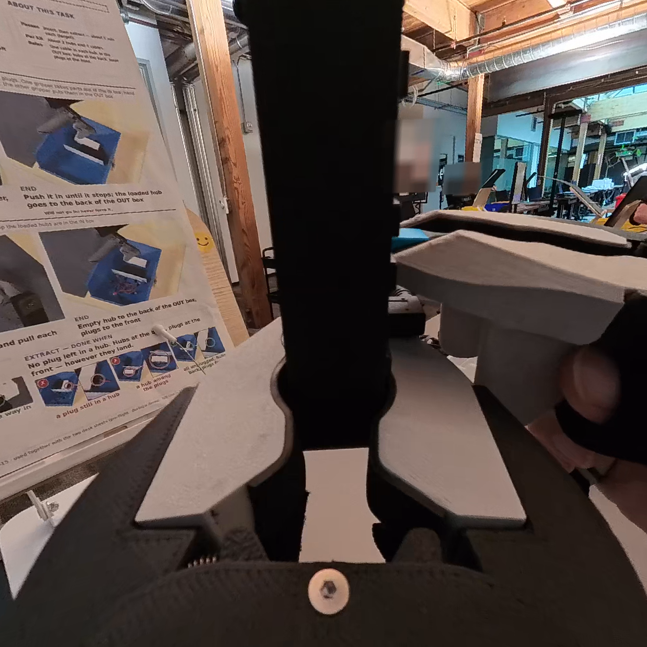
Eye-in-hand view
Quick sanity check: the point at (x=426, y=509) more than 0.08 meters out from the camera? No
